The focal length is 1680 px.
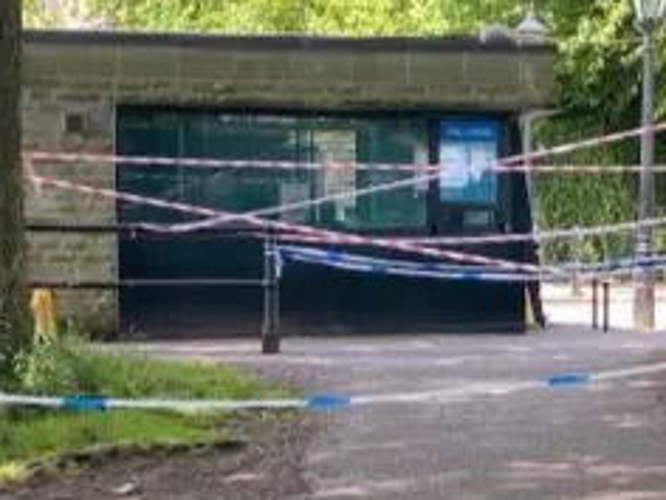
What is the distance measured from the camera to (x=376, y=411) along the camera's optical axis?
35.9 feet

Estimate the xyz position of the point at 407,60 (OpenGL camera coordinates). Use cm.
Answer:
(75, 189, -1685)

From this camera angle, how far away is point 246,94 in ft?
54.3

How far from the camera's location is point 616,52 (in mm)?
30974

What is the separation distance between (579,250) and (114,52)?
16620mm

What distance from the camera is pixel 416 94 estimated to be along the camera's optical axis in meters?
16.9

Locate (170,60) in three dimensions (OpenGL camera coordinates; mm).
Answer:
(-1573, 1836, -16416)

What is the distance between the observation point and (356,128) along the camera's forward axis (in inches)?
676

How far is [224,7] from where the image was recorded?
127 feet

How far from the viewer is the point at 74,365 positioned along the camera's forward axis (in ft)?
34.7

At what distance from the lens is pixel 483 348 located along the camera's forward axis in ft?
50.2

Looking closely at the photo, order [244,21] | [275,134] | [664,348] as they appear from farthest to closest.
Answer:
[244,21]
[275,134]
[664,348]

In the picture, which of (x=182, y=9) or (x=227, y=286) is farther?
(x=182, y=9)

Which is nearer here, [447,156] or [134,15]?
[447,156]

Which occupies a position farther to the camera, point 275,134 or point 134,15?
point 134,15

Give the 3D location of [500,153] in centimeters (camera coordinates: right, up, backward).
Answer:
(175, 100, -1746)

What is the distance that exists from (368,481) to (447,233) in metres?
9.27

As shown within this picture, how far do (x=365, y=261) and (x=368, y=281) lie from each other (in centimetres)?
114

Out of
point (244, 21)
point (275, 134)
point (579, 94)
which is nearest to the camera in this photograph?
point (275, 134)

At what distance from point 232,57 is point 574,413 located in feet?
23.4

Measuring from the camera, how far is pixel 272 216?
16.9m

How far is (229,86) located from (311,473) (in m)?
8.36

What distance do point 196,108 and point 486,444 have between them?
8167mm
